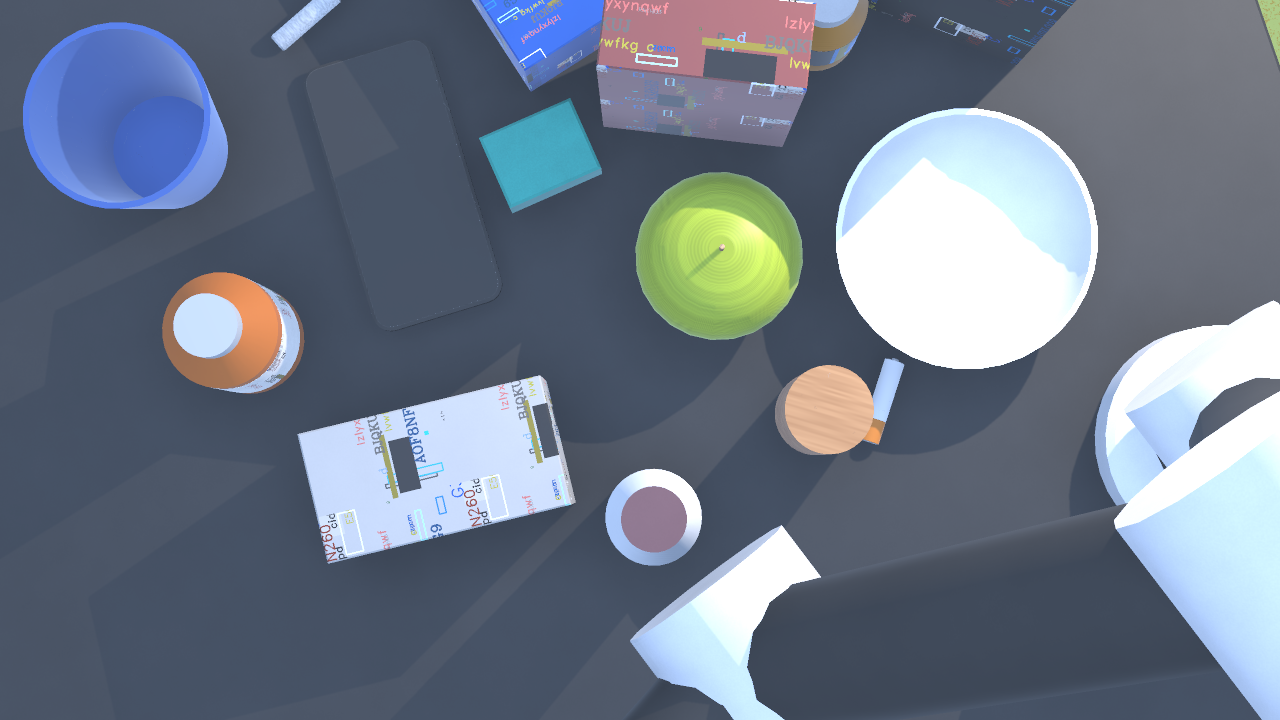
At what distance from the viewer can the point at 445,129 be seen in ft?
3.76

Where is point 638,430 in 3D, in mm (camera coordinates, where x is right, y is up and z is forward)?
(-1, -37, 1147)

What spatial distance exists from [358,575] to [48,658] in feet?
0.54

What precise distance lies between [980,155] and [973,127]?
0.068ft

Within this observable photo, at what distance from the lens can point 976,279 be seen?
3.760 feet

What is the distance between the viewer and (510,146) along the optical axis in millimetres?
1129

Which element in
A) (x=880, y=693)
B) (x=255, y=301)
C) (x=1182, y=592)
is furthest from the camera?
(x=255, y=301)

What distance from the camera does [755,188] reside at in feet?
3.58

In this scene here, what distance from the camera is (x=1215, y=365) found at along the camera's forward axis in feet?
3.28

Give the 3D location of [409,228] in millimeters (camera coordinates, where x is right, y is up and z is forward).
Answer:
(-119, 68, 1144)

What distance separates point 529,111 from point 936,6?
0.714 feet

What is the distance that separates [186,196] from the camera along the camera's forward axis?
1099mm

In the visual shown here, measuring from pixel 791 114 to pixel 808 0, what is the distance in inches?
2.37

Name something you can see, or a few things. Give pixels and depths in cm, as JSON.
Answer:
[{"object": "bowl", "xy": [966, 238], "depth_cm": 114.7}]

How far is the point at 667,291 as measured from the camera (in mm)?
1085

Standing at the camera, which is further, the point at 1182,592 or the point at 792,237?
the point at 792,237

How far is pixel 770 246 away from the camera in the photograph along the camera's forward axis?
1.08 meters

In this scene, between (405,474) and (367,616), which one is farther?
(367,616)
